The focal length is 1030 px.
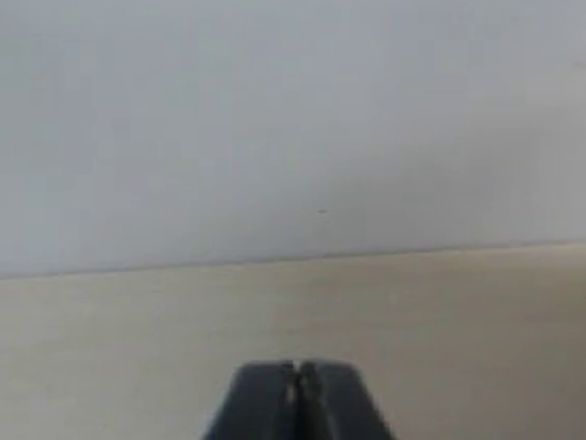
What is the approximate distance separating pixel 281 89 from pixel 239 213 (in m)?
0.094

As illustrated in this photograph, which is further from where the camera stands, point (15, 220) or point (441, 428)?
point (15, 220)

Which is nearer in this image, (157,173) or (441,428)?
(441,428)

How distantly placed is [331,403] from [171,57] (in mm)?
576

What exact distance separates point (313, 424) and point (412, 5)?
56.5 cm

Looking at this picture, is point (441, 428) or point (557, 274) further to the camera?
point (557, 274)

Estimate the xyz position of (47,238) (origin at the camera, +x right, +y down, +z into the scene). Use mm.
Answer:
(-170, 13, 719)

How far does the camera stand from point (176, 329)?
25.13 inches

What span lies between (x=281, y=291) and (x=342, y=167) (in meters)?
0.092

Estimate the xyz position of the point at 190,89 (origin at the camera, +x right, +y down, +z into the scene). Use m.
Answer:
(-0.067, -0.085, 0.671)

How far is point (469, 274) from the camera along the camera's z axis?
67.3 centimetres

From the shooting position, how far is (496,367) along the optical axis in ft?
1.863

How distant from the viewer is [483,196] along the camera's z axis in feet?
2.276

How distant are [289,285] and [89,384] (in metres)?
0.154

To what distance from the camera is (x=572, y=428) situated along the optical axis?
19.94 inches

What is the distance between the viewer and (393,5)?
640mm

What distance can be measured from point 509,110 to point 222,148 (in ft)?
0.621

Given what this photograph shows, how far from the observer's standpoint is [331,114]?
0.674 metres

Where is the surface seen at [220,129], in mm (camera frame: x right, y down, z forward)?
(-48, -60, 682)

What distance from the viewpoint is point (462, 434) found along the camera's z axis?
1.672 ft

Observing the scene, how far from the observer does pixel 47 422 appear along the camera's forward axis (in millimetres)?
557
